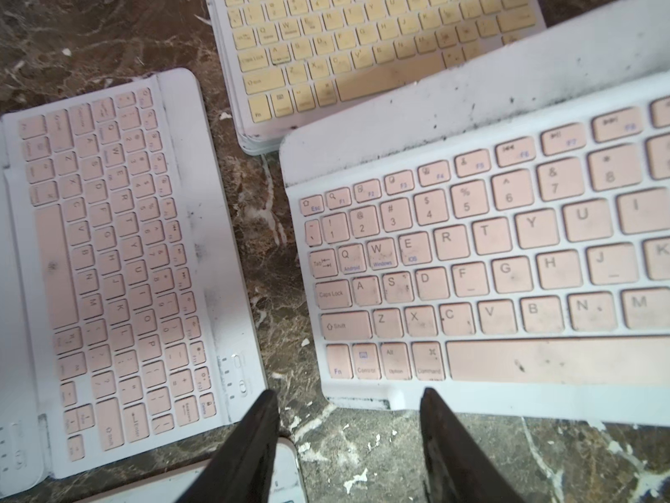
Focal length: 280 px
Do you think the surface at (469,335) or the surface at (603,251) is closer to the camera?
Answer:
The surface at (603,251).
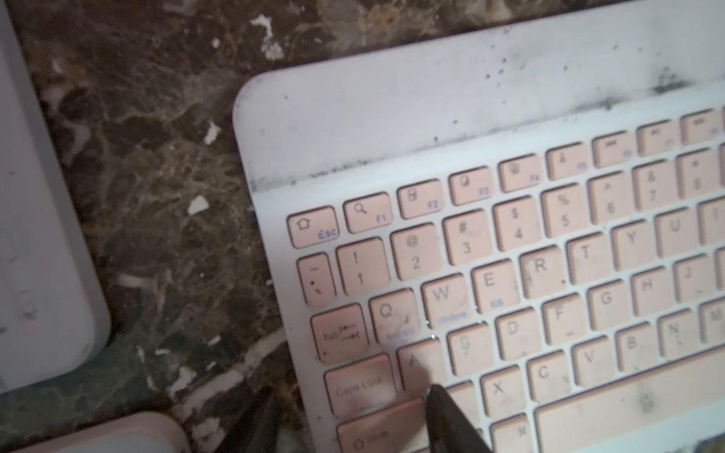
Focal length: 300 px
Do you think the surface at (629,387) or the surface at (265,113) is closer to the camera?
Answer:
The surface at (265,113).
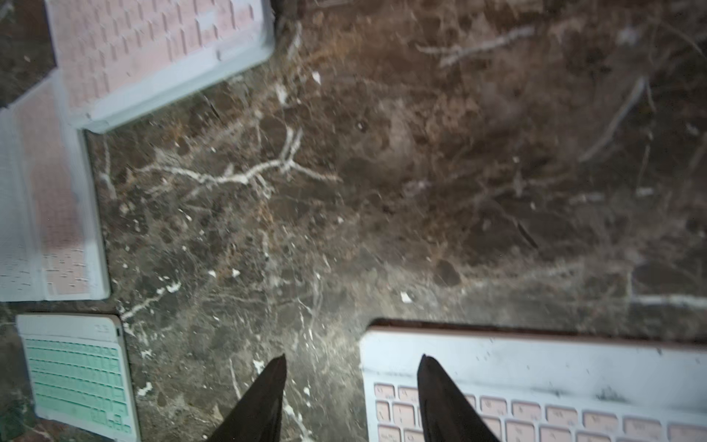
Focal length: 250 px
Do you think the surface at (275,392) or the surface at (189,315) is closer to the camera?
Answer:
The surface at (275,392).
